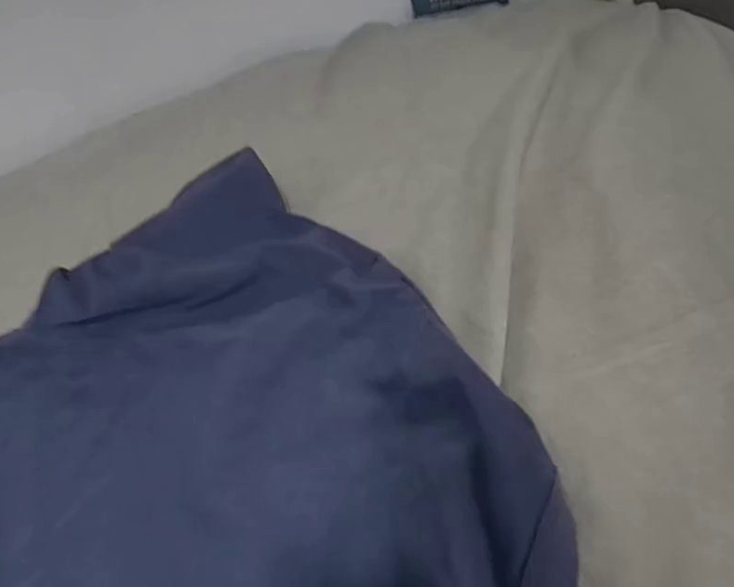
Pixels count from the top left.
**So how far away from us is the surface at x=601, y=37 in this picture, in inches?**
20.0 in

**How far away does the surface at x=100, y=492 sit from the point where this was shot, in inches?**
7.3 in

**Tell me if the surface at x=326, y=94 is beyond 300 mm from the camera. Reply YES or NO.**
YES

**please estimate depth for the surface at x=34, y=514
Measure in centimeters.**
18.2 cm

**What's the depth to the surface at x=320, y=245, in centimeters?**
27.6 cm

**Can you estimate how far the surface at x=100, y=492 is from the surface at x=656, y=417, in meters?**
0.216 m

